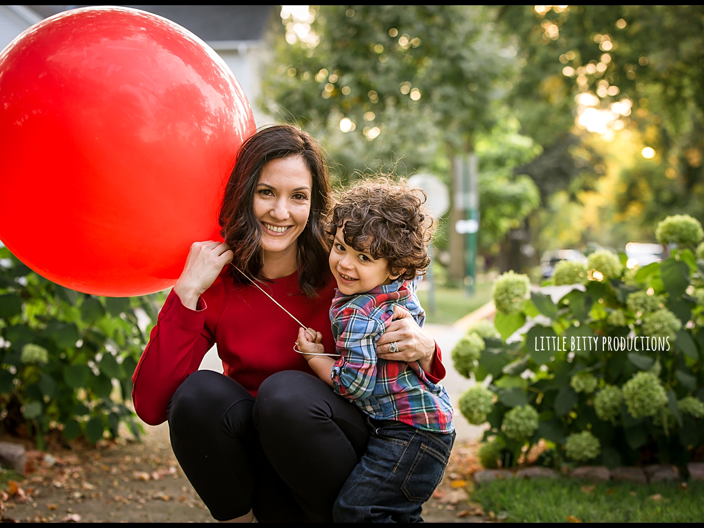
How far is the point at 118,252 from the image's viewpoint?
1.72 m

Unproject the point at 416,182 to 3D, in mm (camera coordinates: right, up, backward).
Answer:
(989, 1255, -9470)

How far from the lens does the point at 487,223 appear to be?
82.6ft

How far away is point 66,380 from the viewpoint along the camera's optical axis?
10.8 ft

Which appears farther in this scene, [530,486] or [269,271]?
[530,486]

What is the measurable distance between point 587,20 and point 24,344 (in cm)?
916

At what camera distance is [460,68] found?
9750 millimetres

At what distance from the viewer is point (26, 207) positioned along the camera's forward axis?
1.65 meters

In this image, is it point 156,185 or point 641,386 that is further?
point 641,386

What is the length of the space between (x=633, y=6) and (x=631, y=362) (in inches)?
298

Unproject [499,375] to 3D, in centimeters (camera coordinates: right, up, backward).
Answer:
(76, -57, -317)

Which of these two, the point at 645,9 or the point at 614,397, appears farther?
the point at 645,9

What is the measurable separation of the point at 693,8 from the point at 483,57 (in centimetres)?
297

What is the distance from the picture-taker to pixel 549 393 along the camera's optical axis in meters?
3.16

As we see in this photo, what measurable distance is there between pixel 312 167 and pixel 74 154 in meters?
0.67

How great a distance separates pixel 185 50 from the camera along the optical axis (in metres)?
1.75

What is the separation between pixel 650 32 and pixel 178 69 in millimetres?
8765

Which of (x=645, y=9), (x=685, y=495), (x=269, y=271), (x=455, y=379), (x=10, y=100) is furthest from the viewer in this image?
(x=645, y=9)

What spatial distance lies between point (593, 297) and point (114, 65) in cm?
236

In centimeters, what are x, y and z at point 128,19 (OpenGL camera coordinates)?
(-63, 69, -174)

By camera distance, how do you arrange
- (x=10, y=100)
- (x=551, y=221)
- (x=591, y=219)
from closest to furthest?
(x=10, y=100)
(x=551, y=221)
(x=591, y=219)

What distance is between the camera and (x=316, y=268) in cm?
196

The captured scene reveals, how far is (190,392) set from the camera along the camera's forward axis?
5.63 ft
